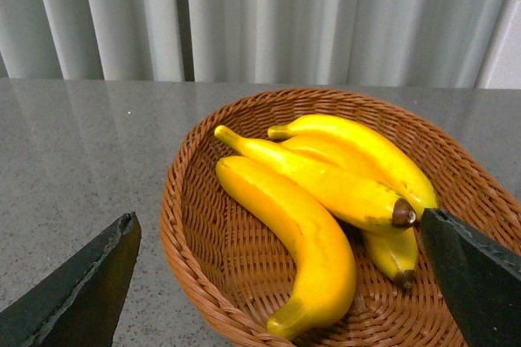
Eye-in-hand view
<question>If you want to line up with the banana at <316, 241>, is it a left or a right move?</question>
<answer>Right, no doubt.</answer>
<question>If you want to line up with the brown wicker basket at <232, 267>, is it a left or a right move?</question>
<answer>Left, no doubt.</answer>
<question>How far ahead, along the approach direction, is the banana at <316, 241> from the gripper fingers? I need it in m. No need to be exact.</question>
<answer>Around 0.10 metres forward.</answer>
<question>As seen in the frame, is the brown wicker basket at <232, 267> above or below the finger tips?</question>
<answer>The brown wicker basket at <232, 267> appears below the finger tips in the frame.</answer>
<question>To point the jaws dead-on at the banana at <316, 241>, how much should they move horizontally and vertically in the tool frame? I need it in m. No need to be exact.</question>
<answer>To line the gripper up with the banana at <316, 241> in its own frame, it should move 0.04 metres right and 0.11 metres down.</answer>
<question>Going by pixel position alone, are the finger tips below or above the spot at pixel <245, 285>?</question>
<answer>In the shot, the finger tips are above the spot at pixel <245, 285>.</answer>
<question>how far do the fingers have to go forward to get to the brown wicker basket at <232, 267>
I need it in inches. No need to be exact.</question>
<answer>The brown wicker basket at <232, 267> is 4 inches ahead.</answer>
